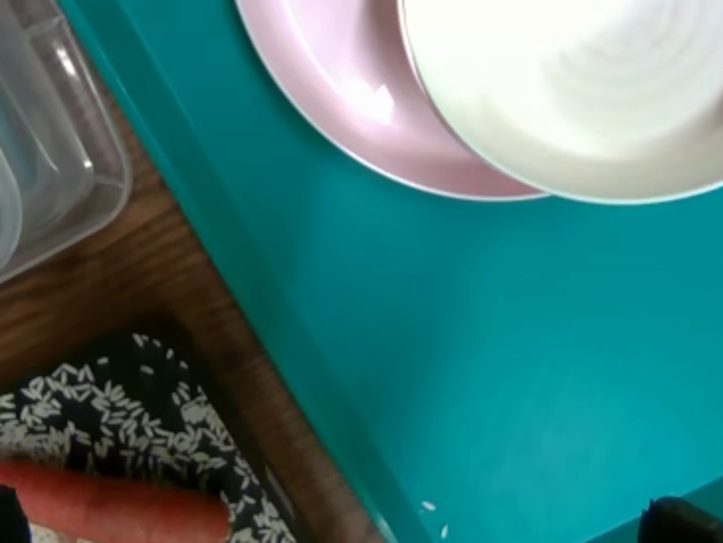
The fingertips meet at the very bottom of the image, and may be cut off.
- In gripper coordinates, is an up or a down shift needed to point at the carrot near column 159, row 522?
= down
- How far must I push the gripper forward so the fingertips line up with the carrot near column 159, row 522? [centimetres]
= 11.1
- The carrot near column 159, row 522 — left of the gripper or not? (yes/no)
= Yes
